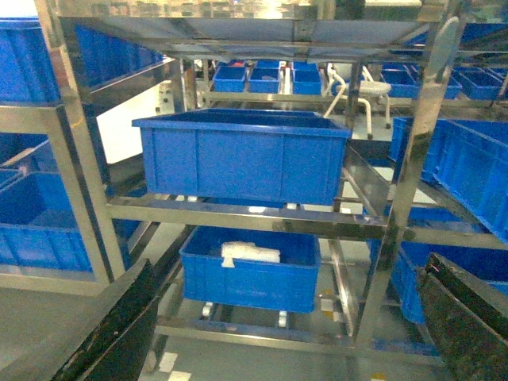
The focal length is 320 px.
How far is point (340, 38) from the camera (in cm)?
66.8
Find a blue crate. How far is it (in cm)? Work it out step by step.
Location: (282, 286)
Opposite edges: (182, 261), (317, 275)
Span in pixels = √((317 − 182)² + (275 − 261)²) = 136 px
True span ≈ 40.0 cm
Depth = focal length × true span / span in pixels = 320 × 40.0 / 136 = 94.1 cm
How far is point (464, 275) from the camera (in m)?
0.09
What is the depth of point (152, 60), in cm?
117.4
